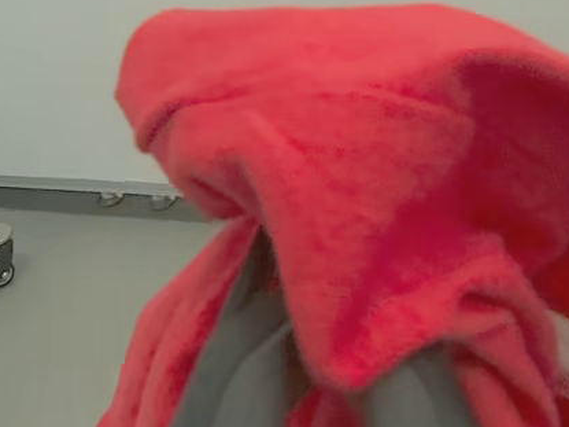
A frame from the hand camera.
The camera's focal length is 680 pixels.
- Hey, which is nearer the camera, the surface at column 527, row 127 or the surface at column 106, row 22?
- The surface at column 527, row 127.
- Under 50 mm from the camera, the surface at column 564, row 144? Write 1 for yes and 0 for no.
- 0
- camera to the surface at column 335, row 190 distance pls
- 86 mm.
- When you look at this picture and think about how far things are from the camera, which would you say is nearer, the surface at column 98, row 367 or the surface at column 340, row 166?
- The surface at column 340, row 166.
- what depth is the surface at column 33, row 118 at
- 905 mm.
